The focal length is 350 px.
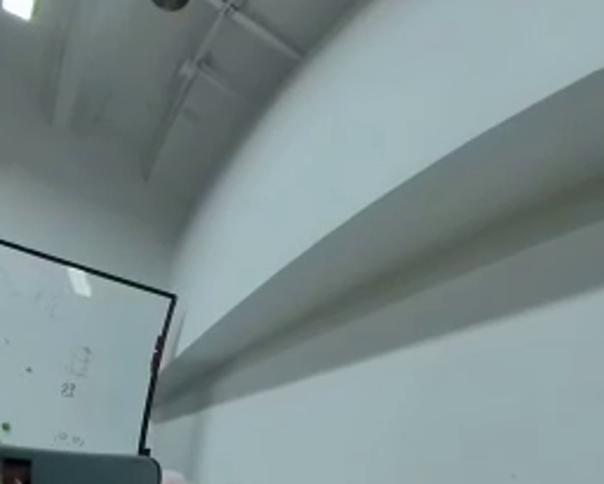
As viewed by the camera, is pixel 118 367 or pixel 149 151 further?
pixel 149 151

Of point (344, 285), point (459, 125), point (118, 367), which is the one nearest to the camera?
point (459, 125)

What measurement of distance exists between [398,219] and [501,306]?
195 mm

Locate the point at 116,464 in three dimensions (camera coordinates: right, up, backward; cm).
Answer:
(-11.4, -11.4, -17.8)

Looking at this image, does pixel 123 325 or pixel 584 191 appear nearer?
pixel 584 191

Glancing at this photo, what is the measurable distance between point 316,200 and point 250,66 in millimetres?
1646

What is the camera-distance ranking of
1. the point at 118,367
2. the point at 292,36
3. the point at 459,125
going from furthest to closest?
the point at 292,36 > the point at 118,367 > the point at 459,125

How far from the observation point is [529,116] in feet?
1.09

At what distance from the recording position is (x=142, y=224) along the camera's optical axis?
2.87 meters

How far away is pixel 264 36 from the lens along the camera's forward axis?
183.5cm

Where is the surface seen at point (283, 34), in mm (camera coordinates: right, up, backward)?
(-143, 1054, -1850)

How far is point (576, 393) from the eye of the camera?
26.7cm

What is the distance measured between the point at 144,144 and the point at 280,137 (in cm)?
209.6

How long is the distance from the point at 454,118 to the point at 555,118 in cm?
13.2

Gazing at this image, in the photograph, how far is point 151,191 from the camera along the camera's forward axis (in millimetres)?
3035

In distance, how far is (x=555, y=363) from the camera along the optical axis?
1.003ft

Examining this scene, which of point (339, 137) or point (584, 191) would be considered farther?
point (339, 137)

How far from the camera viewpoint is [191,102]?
234.1 cm

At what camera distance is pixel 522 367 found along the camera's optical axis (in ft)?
1.11

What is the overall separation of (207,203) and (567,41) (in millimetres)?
2041

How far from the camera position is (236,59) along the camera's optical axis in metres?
2.02

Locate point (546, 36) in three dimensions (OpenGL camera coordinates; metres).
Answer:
(0.269, 0.276, -0.363)

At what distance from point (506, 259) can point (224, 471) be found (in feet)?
3.21
